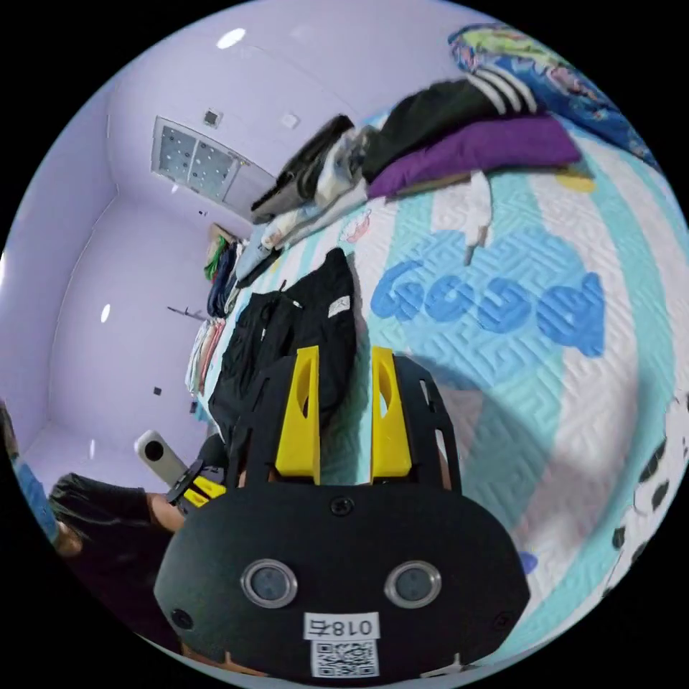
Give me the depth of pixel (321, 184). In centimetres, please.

roughly 26.8 centimetres

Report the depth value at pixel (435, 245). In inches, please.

roughly 6.7 inches

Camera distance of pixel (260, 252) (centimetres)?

roughly 47.4 centimetres

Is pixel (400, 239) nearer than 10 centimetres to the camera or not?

no

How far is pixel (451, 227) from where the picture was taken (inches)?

roughly 6.4 inches

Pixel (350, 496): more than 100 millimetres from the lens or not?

no

